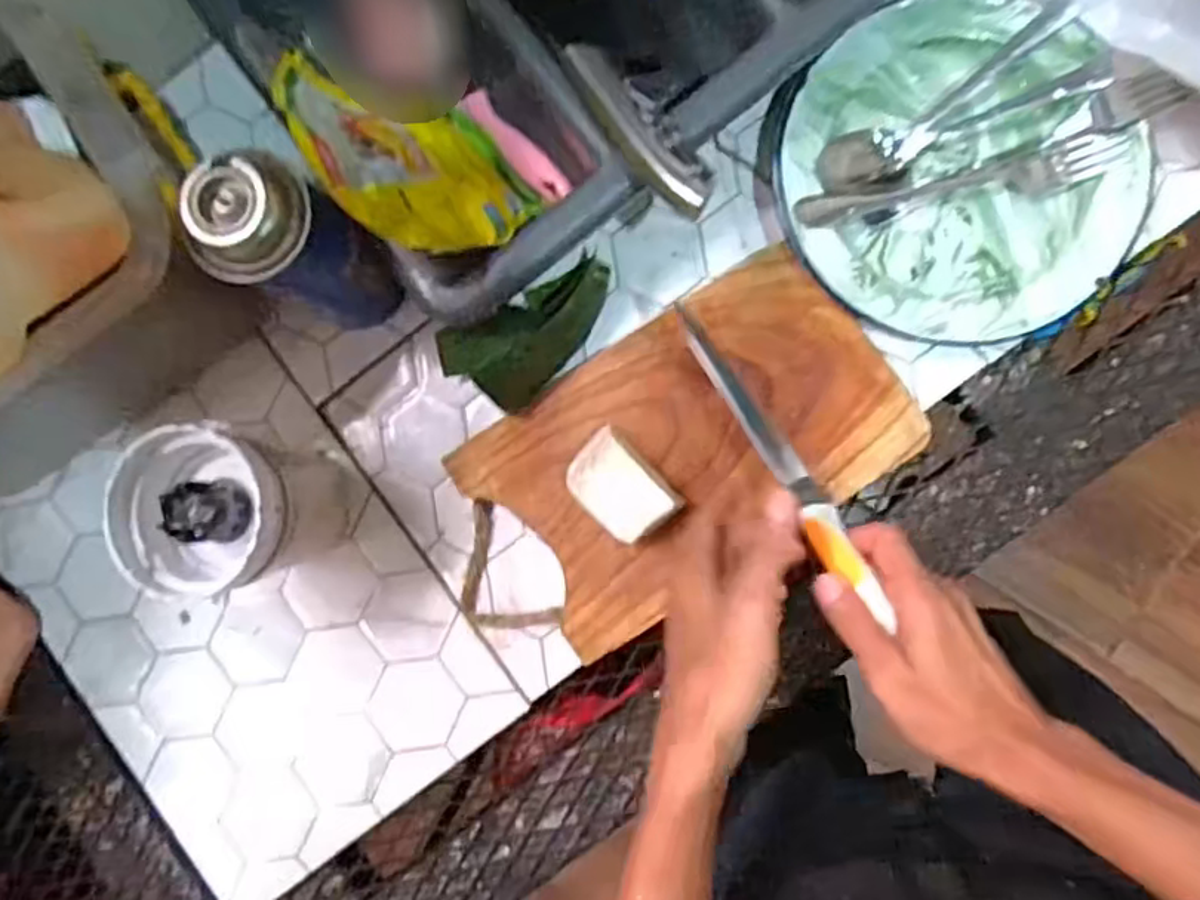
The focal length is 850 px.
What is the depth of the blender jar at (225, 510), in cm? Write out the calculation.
Edge pixels: (104, 497), (343, 497)
True span ≈ 14.4 cm
Span in pixels = 343 - 104 = 239 px
Distance from the camera = focal length · true span / span in pixels = 850 · 14.4 / 239 = 51.2 cm
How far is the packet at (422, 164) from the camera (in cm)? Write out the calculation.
Edge pixels: (270, 97), (543, 203)
True span ≈ 16.5 cm
Span in pixels = √((543 - 270)² + (203 - 97)²) = 293 px
Distance from the camera = focal length · true span / span in pixels = 850 · 16.5 / 293 = 47.9 cm
